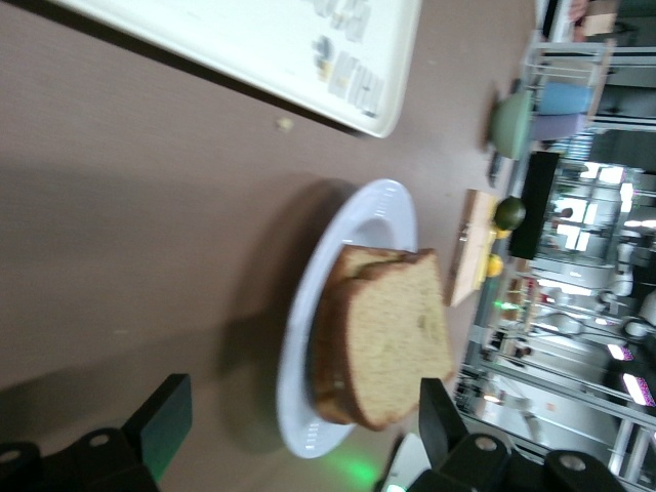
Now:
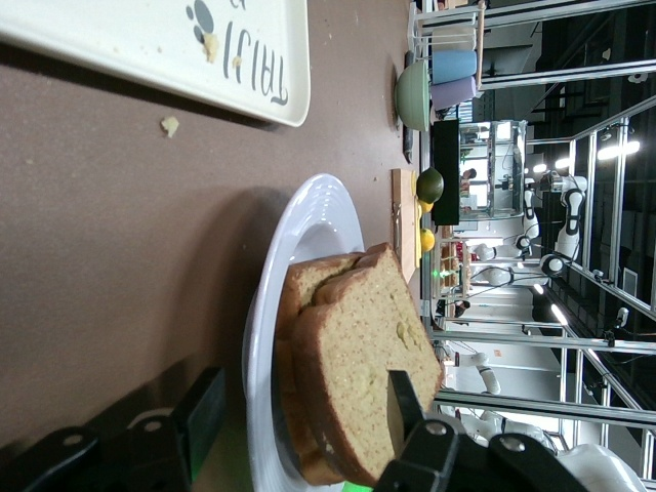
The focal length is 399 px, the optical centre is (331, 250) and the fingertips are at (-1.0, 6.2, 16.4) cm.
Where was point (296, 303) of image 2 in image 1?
[342, 273]
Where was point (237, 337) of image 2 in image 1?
[292, 288]
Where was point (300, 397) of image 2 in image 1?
[327, 346]
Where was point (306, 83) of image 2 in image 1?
[398, 102]
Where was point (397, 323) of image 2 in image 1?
[420, 315]
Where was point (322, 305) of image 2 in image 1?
[361, 279]
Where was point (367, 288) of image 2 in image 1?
[402, 278]
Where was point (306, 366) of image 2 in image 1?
[336, 320]
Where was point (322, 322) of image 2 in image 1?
[356, 290]
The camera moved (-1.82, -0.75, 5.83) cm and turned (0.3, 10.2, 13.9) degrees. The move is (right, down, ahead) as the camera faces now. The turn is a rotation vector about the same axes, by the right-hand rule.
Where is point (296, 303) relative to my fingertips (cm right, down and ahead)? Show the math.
In image 1: (342, 273)
Lens distortion: small
With the camera's turn undone = (342, 273) rotated by (-0.3, -10.2, -13.9) degrees = (277, 281)
Parallax in y = 281 - 303 = -22 px
Pixels from centre = 281 - 250 = 31 px
Depth = (focal length * move down - pixels from centre * move ahead) / parallax = (399 * (-0.75) - 31 * 5.83) / (-22) = (-299.25 - 180.73) / (-22) = -479.98 / (-22) = 21.8 cm
Right of the camera = (x - centre x) * depth / focal length = (296 - 331) * 21.8 / 399 = -1.9 cm
Down from the camera = (y - centre y) * depth / focal length = (303 - 250) * 21.8 / 399 = 2.9 cm
From the fingertips = (right, down, depth) - fingertips = (-1.9, 2.9, 21.8) - (-1.0, 6.2, 16.4) = (-0.9, -3.3, 5.4) cm
Between the fingers? no
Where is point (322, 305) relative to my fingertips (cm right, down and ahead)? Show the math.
In image 1: (361, 279)
Lens distortion: small
With the camera's turn undone = (361, 279) rotated by (-0.3, -10.2, -13.9) degrees = (297, 282)
Parallax in x = 297 - 322 = -25 px
Pixels from centre = 297 - 331 = -34 px
Depth = (focal length * move right - pixels from centre * move ahead) / parallax = (399 * (-1.82) - (-34) * 5.83) / (-25) = (-726.18 - (-198.22)) / (-25) = -527.96 / (-25) = 21.1 cm
Right of the camera = (x - centre x) * depth / focal length = (322 - 331) * 21.1 / 399 = -0.5 cm
Down from the camera = (y - centre y) * depth / focal length = (305 - 250) * 21.1 / 399 = 2.9 cm
From the fingertips = (right, down, depth) - fingertips = (-0.5, 2.9, 21.1) - (-1.0, 6.2, 16.4) = (0.5, -3.3, 4.7) cm
Between the fingers? no
